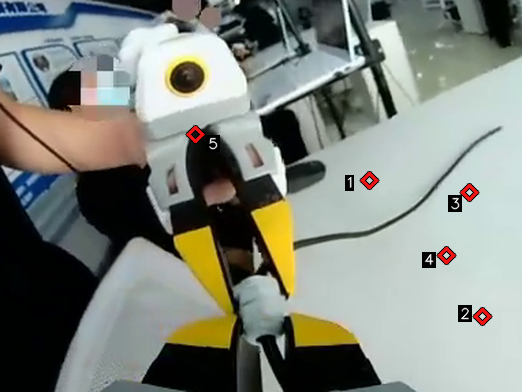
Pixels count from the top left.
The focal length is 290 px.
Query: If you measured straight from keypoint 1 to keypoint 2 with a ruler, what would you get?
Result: 30.1cm
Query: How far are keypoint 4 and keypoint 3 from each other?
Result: 11.8cm
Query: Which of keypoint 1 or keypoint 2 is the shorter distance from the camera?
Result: keypoint 2
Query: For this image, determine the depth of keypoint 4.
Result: 28.7cm
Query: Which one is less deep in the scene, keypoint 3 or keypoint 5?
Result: keypoint 5
